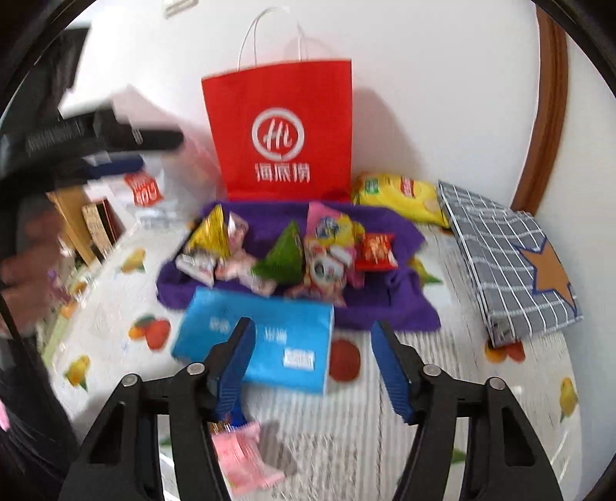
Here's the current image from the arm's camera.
Prompt: Note to self: check how much farther the spot at pixel (421, 276) is from the camera than the spot at pixel (273, 321). Report lengths in centimeters.
Response: ~10.1 cm.

Prompt: Note to self: check how much farther the spot at pixel (263, 167) is from the camera than the spot at pixel (318, 397). Report lengths in centimeters.
Response: ~15.0 cm.

Prompt: Note to self: check how much farther the spot at pixel (351, 330) is from the camera than the spot at pixel (200, 364). Report lengths in centimeters.
Response: ~19.2 cm.

